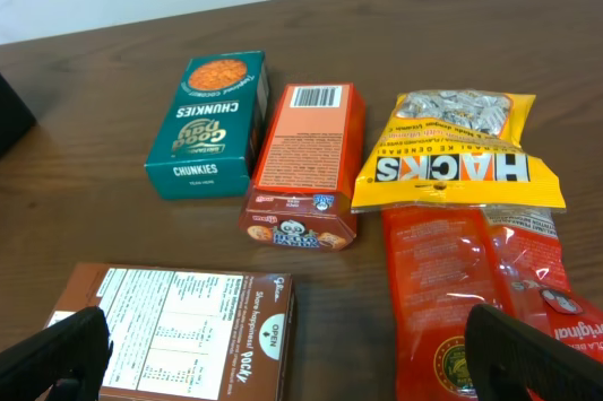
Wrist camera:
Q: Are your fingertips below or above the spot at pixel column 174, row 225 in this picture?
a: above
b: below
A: b: below
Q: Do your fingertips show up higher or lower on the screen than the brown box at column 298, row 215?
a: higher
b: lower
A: b: lower
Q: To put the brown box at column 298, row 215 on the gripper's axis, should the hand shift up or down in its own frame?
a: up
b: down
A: b: down
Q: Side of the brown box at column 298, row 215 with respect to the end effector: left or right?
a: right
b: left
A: a: right
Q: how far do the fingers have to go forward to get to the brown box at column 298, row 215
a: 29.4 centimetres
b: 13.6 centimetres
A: b: 13.6 centimetres
